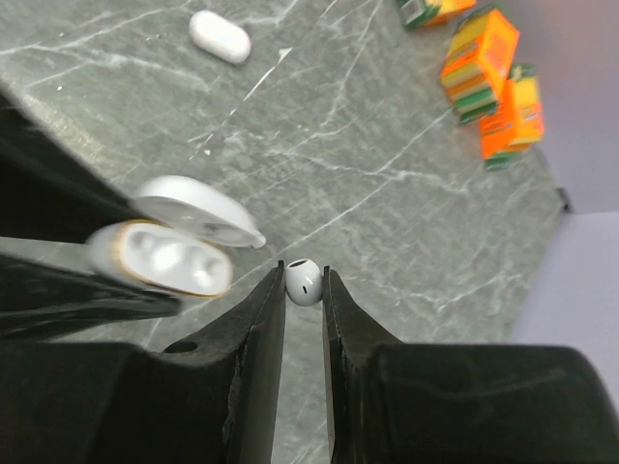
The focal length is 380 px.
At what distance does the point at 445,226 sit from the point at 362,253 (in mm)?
170

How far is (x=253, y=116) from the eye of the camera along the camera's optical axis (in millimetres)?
442

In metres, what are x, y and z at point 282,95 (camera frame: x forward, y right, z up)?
(0.462, -0.041, 0.164)

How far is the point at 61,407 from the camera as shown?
0.100 feet

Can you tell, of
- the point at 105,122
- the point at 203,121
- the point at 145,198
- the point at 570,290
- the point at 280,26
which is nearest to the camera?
the point at 145,198

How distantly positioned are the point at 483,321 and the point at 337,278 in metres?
0.599

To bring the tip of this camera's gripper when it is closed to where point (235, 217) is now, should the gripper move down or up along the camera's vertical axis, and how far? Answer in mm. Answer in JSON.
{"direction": "up", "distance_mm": 23}

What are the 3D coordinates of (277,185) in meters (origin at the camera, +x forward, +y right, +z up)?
(0.455, -0.047, 0.053)

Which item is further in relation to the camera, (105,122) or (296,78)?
(296,78)

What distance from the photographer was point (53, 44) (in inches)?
13.54

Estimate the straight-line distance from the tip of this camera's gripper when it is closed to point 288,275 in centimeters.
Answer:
0.7

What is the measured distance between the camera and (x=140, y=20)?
38.2 centimetres

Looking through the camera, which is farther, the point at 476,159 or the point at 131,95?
the point at 476,159

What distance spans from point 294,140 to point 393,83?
0.193 m

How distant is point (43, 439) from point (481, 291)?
0.689 meters

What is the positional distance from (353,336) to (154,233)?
8.9 cm

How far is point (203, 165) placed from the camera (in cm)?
41.1

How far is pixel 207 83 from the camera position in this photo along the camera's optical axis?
41.5cm

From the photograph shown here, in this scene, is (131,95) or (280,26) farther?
(280,26)

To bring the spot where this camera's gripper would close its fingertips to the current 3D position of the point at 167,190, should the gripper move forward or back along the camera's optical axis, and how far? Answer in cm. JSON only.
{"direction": "back", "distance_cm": 1.9}

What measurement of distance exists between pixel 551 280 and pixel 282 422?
1.946 ft

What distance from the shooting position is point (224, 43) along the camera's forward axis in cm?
40.5

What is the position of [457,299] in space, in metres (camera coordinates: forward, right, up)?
(0.612, 0.228, -0.112)

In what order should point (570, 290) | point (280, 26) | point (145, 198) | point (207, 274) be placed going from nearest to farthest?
point (145, 198) → point (207, 274) → point (280, 26) → point (570, 290)

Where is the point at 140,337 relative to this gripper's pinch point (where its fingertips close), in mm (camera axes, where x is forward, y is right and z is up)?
(225, -169, -89)

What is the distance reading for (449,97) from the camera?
0.610m

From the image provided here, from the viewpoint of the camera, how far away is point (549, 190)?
76.3cm
